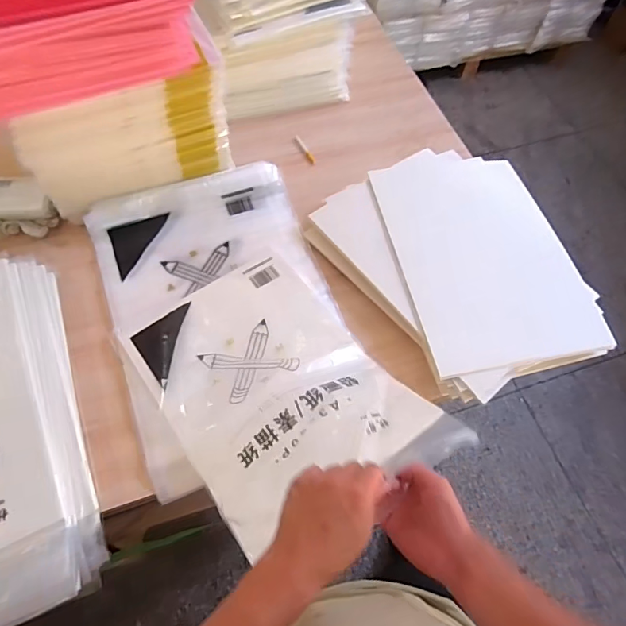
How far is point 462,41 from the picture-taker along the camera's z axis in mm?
2026

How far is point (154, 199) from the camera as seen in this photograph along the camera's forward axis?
0.81 m

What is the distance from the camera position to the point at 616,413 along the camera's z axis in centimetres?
147.9

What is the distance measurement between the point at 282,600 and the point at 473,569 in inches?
7.51

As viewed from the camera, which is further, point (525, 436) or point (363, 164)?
point (525, 436)

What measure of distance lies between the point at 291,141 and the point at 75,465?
69.0cm

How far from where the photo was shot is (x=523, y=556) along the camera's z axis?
50.44 inches

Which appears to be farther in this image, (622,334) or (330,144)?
(622,334)

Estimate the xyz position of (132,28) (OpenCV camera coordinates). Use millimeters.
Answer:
(-224, -353, 568)

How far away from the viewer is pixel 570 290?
750 mm

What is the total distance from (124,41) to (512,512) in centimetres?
143.6

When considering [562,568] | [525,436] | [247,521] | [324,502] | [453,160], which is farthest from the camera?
[525,436]

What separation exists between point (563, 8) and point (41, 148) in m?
2.40

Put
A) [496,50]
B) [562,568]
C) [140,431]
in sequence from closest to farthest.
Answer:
1. [140,431]
2. [562,568]
3. [496,50]

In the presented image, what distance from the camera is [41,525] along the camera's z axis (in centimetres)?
54.0

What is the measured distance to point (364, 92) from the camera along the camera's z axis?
1.01 meters

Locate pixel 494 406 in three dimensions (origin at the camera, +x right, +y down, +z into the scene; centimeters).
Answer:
(58.0, 29.8, 146.3)

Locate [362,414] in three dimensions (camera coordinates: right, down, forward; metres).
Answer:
(0.063, 0.129, 0.583)

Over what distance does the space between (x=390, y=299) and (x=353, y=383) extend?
0.17 meters

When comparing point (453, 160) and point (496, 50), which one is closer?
point (453, 160)

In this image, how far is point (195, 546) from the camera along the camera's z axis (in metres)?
1.20

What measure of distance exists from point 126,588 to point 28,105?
114.0 centimetres

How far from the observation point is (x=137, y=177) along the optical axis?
743 mm
